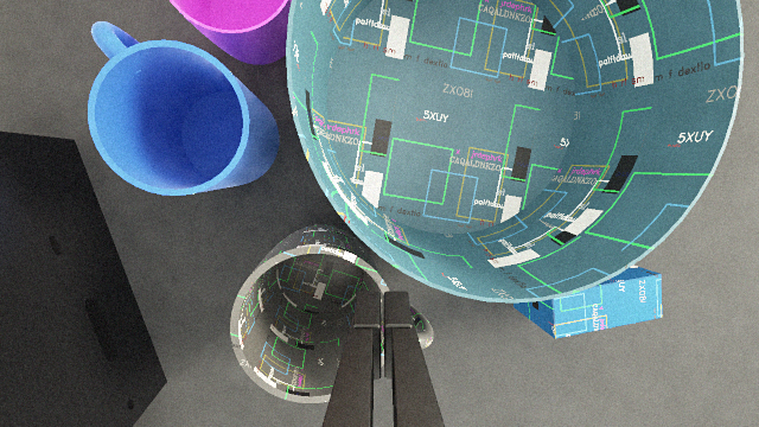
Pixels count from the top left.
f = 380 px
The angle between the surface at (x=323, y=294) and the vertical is 90°.
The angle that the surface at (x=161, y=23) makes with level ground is 0°.
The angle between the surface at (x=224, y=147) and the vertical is 90°.
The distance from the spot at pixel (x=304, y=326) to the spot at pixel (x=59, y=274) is 15.1 cm.
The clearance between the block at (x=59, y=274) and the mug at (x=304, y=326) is 9.8 cm.
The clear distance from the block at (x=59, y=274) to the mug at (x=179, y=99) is 6.8 cm.
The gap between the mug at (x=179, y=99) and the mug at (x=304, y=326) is 4.5 cm.
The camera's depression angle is 80°.
